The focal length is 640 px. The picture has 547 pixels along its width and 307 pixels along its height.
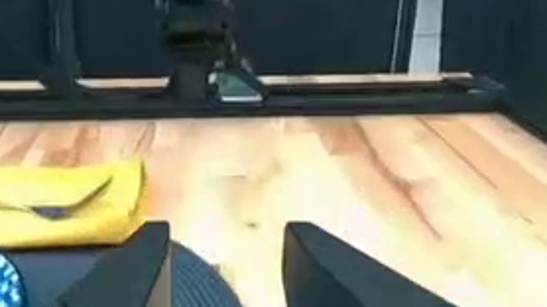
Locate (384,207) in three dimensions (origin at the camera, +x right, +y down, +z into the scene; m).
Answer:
(0.087, 0.044, 0.539)

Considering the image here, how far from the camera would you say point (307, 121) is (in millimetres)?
741

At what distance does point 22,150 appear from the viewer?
2.033 feet

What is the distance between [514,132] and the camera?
0.73 meters

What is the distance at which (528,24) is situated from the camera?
1.80m

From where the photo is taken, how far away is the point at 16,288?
363mm

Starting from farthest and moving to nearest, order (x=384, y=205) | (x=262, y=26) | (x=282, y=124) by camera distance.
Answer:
(x=262, y=26), (x=282, y=124), (x=384, y=205)

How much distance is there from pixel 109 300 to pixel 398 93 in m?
0.77

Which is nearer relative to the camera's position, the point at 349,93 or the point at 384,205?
the point at 384,205

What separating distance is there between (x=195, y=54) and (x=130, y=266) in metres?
0.66

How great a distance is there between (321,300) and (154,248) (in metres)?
0.02

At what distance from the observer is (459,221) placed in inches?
20.62

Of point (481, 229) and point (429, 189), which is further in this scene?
point (429, 189)

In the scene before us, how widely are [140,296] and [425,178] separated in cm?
54.8

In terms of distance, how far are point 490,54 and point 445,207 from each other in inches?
54.51

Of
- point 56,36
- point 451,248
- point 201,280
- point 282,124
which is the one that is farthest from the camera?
point 56,36

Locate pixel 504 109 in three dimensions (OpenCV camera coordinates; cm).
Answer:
(26.4, -5.3, 79.3)

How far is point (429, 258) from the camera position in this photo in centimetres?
46.5

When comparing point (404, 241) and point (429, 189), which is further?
point (429, 189)

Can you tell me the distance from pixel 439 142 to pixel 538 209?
0.521 ft

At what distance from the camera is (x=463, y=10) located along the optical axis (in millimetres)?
1774

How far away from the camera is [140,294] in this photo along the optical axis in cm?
7.4

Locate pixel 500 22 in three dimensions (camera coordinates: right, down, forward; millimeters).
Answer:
(591, -349, 1792)
